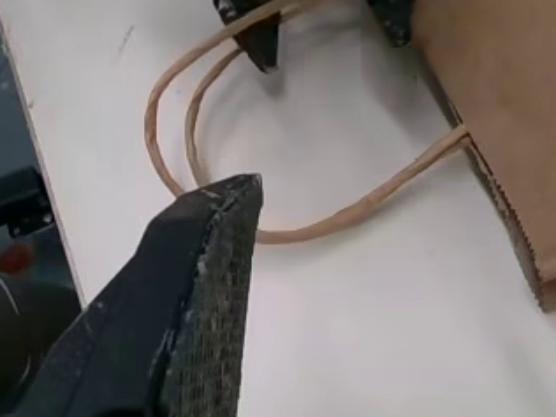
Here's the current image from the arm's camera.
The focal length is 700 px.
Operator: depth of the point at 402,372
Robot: Around 21.0 cm
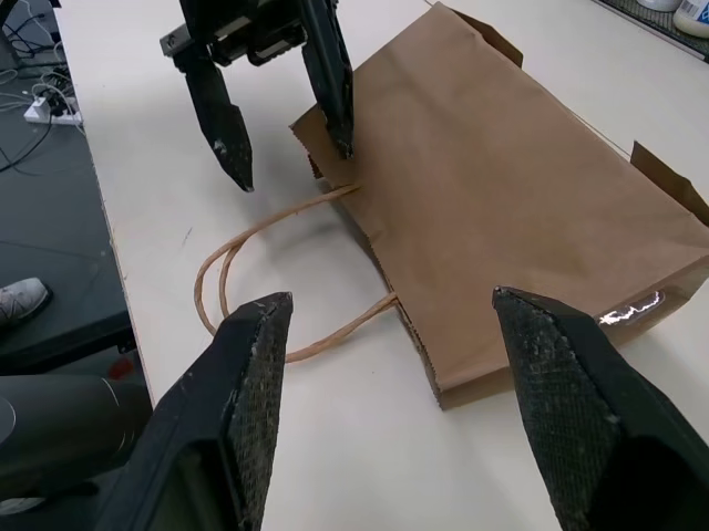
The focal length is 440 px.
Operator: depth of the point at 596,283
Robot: Around 18.4 cm
